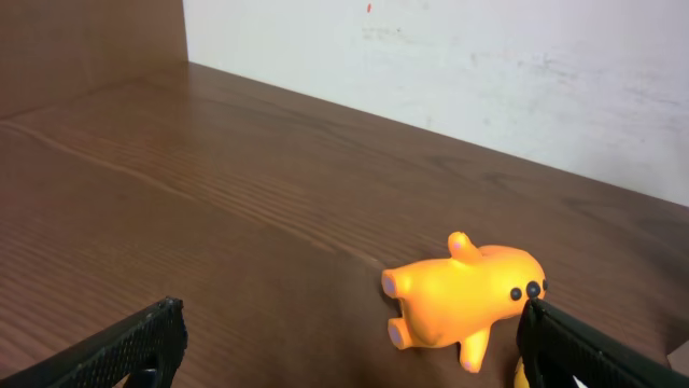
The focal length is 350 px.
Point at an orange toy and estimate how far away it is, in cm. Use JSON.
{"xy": [463, 291], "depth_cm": 24.5}
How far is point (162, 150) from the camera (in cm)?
43.8
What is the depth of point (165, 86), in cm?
58.9
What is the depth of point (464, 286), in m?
0.246
